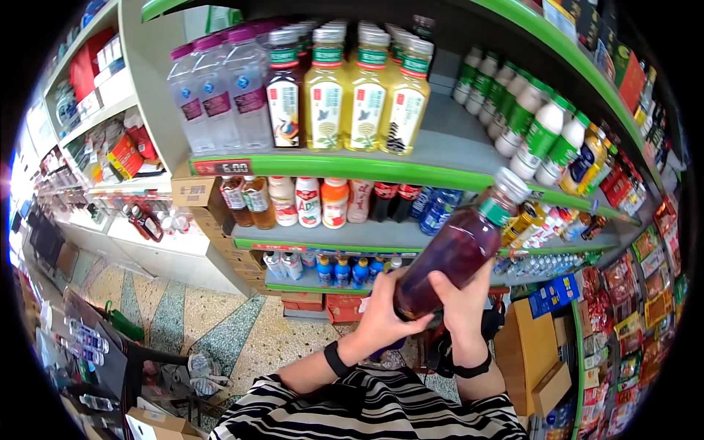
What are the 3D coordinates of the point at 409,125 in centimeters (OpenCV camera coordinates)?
(9.1, -15.0, 32.7)

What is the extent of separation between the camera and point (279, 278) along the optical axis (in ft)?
2.830

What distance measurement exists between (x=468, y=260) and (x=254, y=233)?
1.884ft

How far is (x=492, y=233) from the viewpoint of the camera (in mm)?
216

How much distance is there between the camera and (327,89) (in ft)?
0.905

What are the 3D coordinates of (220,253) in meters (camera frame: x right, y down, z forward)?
(-0.614, 0.158, 0.928)

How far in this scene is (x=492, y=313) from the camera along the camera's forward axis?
790mm

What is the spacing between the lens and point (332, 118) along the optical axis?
0.315 metres

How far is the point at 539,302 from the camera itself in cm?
97.4

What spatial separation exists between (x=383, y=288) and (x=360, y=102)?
27.7 centimetres

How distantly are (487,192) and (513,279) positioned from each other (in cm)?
107.7

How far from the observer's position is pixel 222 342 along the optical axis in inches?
42.85

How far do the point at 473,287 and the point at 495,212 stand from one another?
10.2 cm

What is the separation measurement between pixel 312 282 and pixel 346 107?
726 millimetres

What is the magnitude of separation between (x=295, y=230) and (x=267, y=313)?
3.074ft

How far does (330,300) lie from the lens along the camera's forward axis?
111.3 cm

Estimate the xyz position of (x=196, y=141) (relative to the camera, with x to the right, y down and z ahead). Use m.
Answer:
(-0.280, -0.143, 0.320)

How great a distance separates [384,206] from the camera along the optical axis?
0.615 meters
